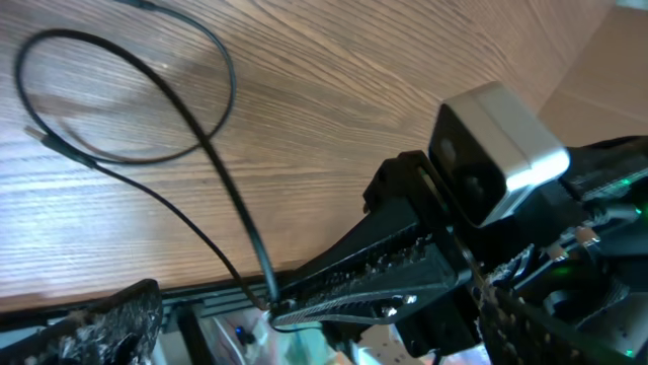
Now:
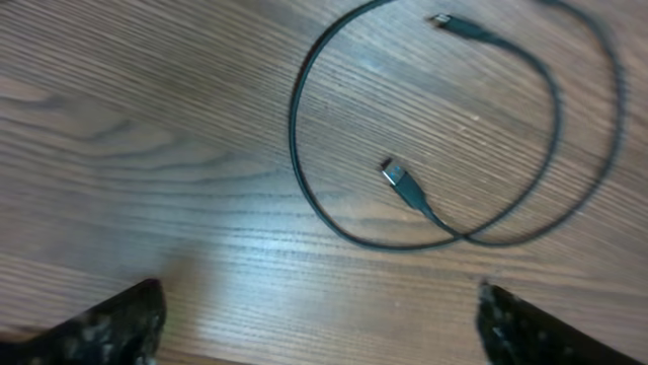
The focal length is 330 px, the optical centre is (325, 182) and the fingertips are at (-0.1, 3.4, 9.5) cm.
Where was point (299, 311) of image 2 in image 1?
[59, 238]
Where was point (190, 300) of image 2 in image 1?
out of view
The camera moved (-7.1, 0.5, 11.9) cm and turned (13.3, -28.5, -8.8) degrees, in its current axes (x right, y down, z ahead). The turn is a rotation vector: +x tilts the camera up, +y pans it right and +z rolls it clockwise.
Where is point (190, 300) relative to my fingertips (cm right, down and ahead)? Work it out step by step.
Match in image 1: out of view, so can't triangulate
Depth by eye ≈ 25.4 cm
Right of the camera = (x - centre x) · depth / focal length = (190 - 325) · 25.4 / 330 = -10.4 cm
Down from the camera = (y - centre y) · depth / focal length = (300 - 182) · 25.4 / 330 = 9.1 cm
Offset = (right, down, depth) - fingertips = (-10.4, 9.1, 25.4) - (-0.1, 3.4, 9.5) = (-10.3, 5.7, 15.9) cm
Is that point where the fingertips would close? no
